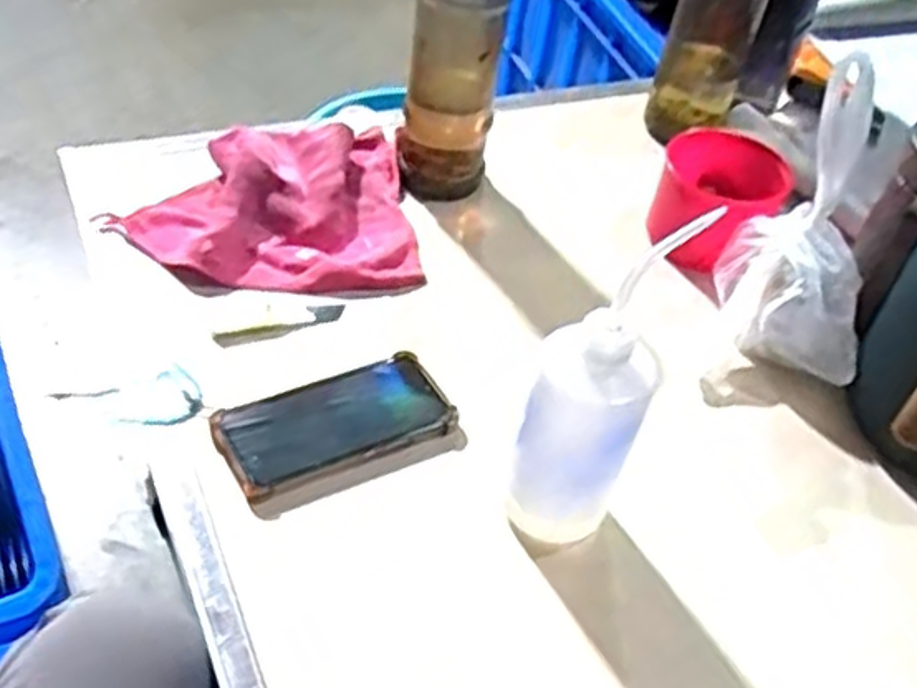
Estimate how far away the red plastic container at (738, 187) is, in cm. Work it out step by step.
Edge pixels: (651, 242), (765, 143)
Actual size ≈ 12.8 cm
Apparent size = sqrt((765 - 651)^2 + (242 - 143)^2) = 151 px
Focal length ≈ 990 px
Distance from the camera = focal length * actual size / apparent size = 990 * 12.8 / 151 = 83.9 cm
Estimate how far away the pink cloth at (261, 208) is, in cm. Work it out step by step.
Edge pixels: (97, 220), (400, 199)
Actual size ≈ 25.5 cm
Apparent size = sqrt((400 - 97)^2 + (220 - 199)^2) = 304 px
Distance from the camera = focal length * actual size / apparent size = 990 * 25.5 / 304 = 83.0 cm
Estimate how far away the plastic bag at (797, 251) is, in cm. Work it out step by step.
Edge pixels: (852, 54), (831, 386)
Actual size ≈ 24.1 cm
Apparent size = sqrt((852 - 831)^2 + (386 - 54)^2) = 333 px
Distance from the camera = focal length * actual size / apparent size = 990 * 24.1 / 333 = 71.6 cm
